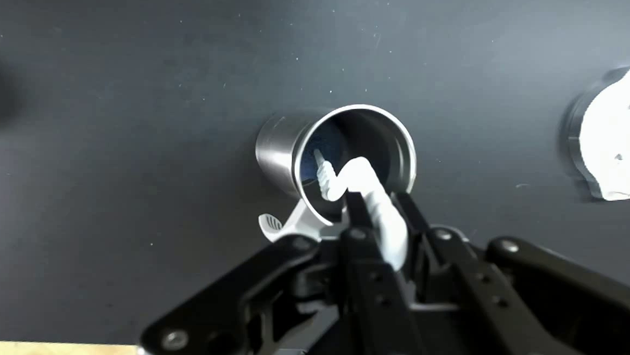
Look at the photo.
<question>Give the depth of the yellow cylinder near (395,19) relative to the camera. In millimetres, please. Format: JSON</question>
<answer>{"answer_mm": null}</answer>
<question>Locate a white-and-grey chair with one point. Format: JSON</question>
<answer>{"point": null}</answer>
